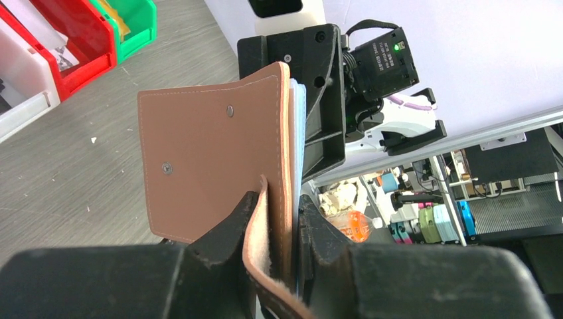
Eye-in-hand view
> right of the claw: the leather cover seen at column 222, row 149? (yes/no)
no
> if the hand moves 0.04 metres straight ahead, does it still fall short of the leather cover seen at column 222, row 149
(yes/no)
no
